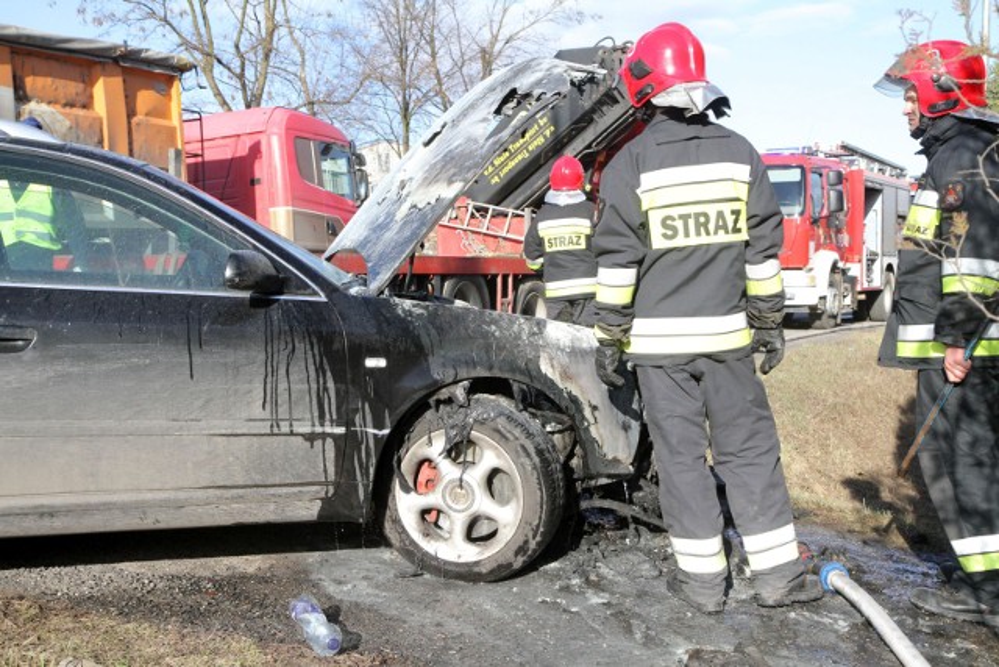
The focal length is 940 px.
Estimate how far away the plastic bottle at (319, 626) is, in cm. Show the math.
Edge pixels: (295, 598), (337, 654)
Actual span ≈ 22.6 cm
Span in pixels = √((337 − 295)² + (654 − 598)²) = 70 px
Depth = focal length × actual span ÷ span in pixels = 940 × 22.6 ÷ 70 = 303.5 cm
